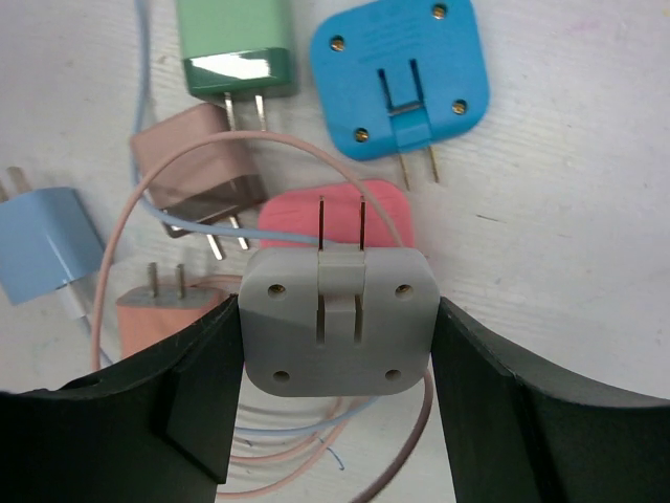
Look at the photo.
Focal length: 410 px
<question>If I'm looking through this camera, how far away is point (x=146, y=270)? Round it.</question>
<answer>~8 inches</answer>
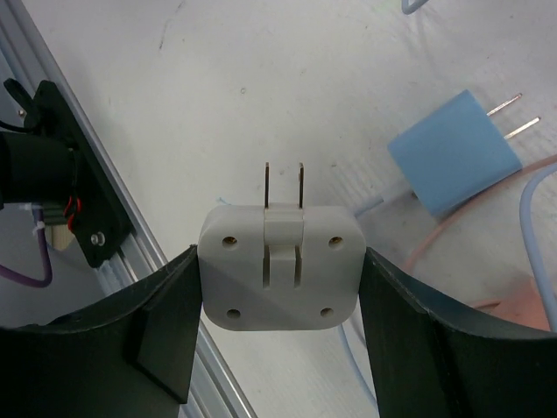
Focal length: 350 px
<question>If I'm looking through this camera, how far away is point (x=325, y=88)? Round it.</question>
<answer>~8 inches</answer>
